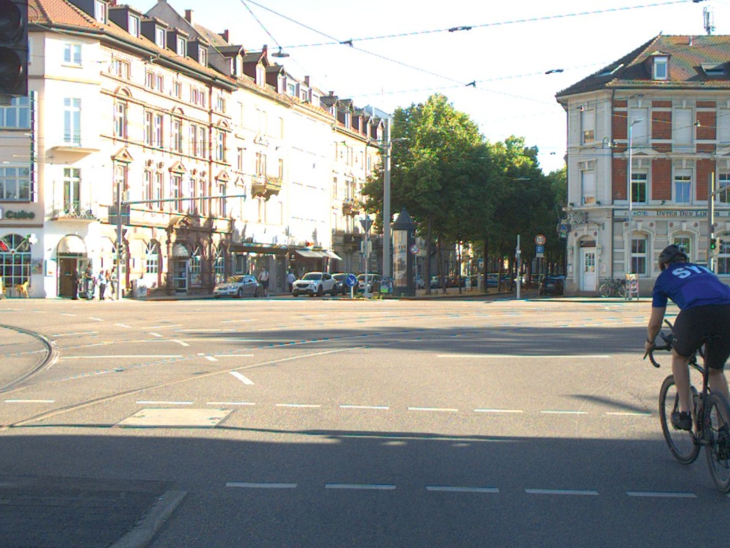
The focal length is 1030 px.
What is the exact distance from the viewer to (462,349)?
17.8m

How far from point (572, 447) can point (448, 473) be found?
1.66 metres

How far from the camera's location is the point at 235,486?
7118mm

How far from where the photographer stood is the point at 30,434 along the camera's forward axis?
868 cm

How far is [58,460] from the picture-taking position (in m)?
7.63

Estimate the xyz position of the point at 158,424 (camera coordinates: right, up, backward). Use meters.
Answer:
(-1.84, -1.28, -9.25)

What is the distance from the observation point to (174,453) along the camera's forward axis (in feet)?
26.2

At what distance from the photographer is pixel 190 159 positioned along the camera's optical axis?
70.9 metres

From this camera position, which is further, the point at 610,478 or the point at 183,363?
the point at 183,363

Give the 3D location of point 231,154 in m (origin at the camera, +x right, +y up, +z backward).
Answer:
(-9.91, 8.47, -76.73)

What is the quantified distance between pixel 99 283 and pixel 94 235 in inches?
168

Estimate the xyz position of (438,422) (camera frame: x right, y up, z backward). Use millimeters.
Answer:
(696, -1347, -9770)

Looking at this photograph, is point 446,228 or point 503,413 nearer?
point 503,413

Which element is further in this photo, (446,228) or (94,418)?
(446,228)

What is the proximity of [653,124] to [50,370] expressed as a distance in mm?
48810

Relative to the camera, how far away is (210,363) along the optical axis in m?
15.1

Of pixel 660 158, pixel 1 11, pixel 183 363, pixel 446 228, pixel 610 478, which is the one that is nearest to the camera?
pixel 1 11

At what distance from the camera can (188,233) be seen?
69.8 metres

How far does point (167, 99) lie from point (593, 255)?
95.7ft

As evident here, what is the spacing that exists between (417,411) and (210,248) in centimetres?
6421

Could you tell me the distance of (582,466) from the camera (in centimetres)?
783

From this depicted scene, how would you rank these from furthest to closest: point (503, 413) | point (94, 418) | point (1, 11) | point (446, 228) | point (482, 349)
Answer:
point (446, 228) > point (482, 349) > point (503, 413) > point (94, 418) > point (1, 11)

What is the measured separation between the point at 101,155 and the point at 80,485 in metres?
55.1
